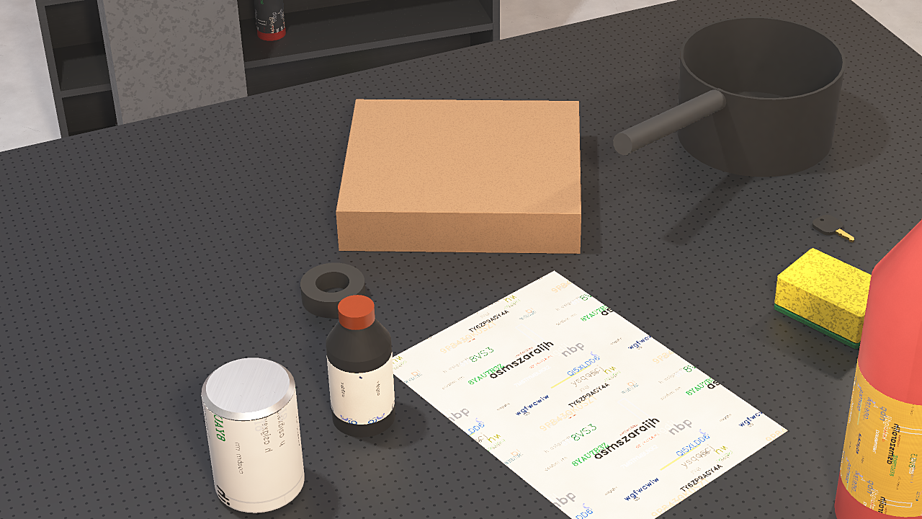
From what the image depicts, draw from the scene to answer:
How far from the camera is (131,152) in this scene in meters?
1.82

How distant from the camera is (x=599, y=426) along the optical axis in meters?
1.46

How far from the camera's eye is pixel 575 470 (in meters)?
1.42

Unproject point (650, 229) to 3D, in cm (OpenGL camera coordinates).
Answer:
(18.8, 3.0, -168.8)

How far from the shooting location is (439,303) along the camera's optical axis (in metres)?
1.60

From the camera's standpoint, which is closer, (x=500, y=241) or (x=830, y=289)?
(x=830, y=289)

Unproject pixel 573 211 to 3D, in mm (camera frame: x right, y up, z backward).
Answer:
(107, 46, -1631)

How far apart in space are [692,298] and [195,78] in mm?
1496

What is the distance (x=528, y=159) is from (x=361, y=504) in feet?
1.50

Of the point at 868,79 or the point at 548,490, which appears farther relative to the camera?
the point at 868,79

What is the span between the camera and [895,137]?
1812mm

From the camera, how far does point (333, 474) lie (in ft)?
4.66

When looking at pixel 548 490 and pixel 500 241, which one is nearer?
pixel 548 490

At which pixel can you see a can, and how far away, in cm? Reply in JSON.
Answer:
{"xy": [253, 435], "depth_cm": 132.8}

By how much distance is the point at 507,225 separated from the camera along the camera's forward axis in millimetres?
1641

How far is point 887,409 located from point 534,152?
558 mm

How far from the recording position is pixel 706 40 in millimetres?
1828

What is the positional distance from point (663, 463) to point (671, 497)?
0.04 meters

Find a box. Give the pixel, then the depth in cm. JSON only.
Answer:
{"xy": [462, 177], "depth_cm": 168.0}
